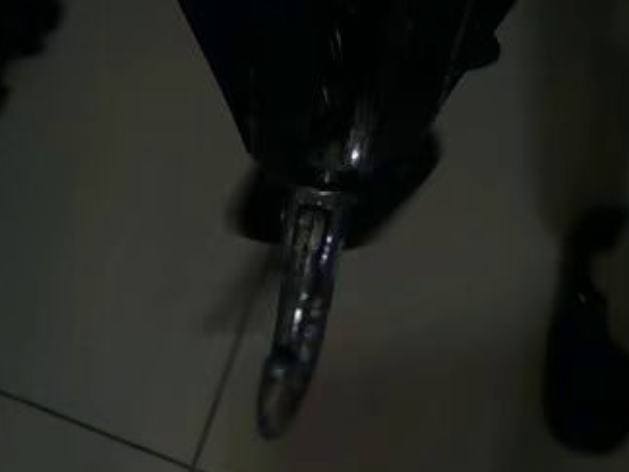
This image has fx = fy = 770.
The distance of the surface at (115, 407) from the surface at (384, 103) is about 0.702 metres.
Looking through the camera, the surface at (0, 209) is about 0.816 metres away.
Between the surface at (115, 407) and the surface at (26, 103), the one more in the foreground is the surface at (115, 407).
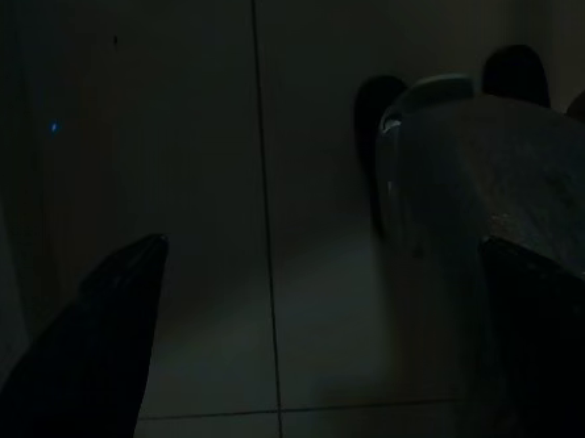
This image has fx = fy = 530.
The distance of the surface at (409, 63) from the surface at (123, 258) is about 0.555 metres.
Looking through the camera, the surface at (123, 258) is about 0.097 metres away.
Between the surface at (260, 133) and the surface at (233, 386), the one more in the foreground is the surface at (260, 133).
